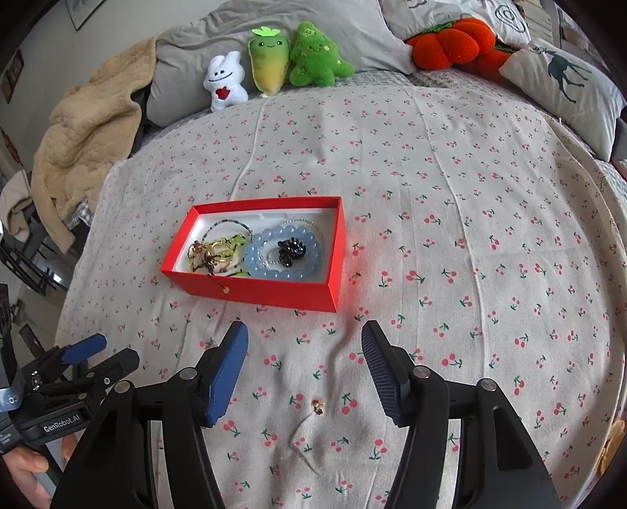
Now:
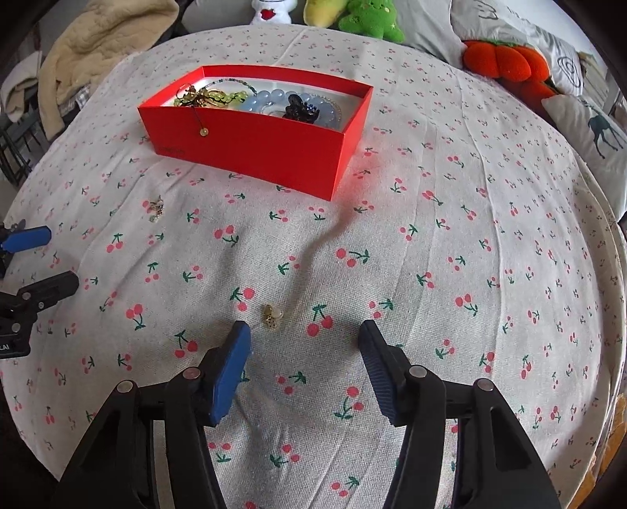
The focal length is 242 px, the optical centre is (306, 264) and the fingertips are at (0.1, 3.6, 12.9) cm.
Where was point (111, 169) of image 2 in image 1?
[157, 314]
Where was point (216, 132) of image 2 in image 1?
[236, 289]
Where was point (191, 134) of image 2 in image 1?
[215, 288]
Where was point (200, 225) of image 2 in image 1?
[252, 357]
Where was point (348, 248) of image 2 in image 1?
[356, 351]
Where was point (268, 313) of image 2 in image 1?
[315, 405]
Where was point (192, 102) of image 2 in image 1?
[205, 264]
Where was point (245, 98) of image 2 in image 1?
[243, 242]
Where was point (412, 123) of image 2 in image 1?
[386, 196]
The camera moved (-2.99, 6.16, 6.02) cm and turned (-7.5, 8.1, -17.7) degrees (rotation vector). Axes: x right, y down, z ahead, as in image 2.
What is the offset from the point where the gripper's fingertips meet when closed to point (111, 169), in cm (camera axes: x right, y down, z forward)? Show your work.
Match in image 1: (157, 314)
Lens distortion: too large to triangulate
Estimated depth ≈ 16.8 cm
Right of the camera ≈ -19.6 cm
Down from the camera ≈ -9.6 cm
From the fingertips = (right, down, depth) - fingertips = (-19.6, -9.6, 16.8) - (0.1, 3.6, 12.9) = (-19.7, -13.2, 3.9) cm
If I closed now, would that point be between the fingertips? no
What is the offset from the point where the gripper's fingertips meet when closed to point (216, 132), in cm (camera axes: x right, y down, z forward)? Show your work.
Match in image 1: (236, 289)
Lens distortion: too large to triangulate
Estimated depth ≈ 14.0 cm
Right of the camera ≈ -6.3 cm
Down from the camera ≈ -9.1 cm
From the fingertips = (right, down, depth) - fingertips = (-6.3, -9.1, 14.0) - (0.1, 3.6, 12.9) = (-6.4, -12.7, 1.1) cm
If I closed now, would that point be between the fingertips? no
